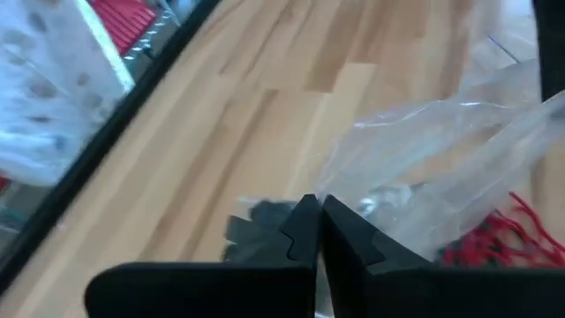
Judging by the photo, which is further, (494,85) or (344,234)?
(494,85)

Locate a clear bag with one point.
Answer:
(459, 168)

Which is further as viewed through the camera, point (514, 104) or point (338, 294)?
point (514, 104)

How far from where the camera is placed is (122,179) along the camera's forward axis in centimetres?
35.4

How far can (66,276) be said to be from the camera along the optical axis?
0.302m

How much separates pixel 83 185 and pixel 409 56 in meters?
0.437

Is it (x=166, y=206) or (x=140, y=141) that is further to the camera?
(x=140, y=141)

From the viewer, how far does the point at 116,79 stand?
1211 mm

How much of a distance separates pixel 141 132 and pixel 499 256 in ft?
1.352

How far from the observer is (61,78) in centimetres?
103.7

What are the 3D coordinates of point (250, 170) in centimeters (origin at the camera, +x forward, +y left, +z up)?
(31.3, 3.8, -1.0)

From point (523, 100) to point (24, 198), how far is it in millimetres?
1533

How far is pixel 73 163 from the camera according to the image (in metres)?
0.366

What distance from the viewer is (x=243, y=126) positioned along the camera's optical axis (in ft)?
1.143

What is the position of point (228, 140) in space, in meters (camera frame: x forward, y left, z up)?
(0.343, 0.068, 0.024)

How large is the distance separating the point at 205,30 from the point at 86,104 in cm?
94.8

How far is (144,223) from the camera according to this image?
1.025ft

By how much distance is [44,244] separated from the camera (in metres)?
0.332
